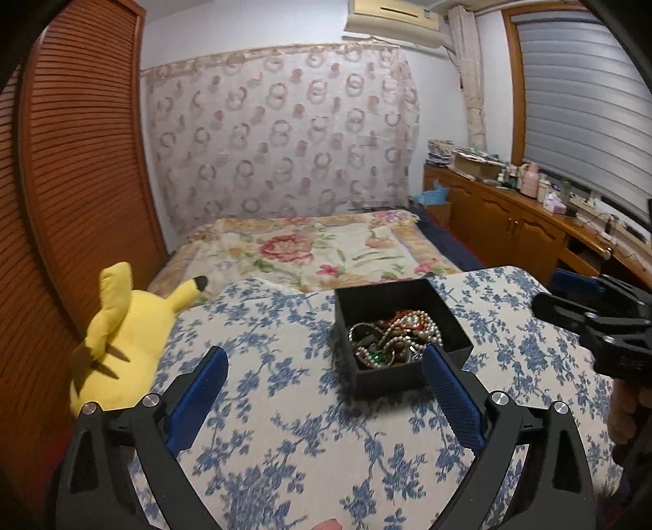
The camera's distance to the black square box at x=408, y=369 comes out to 0.216 m.
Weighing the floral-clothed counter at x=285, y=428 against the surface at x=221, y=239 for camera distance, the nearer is the floral-clothed counter at x=285, y=428.
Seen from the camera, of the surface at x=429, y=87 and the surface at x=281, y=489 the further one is the surface at x=429, y=87.
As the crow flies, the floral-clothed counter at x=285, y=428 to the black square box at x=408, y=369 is 0.133 m.
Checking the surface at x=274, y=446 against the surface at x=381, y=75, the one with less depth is the surface at x=274, y=446.
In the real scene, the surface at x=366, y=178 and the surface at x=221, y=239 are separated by 1.405 m, point to point.
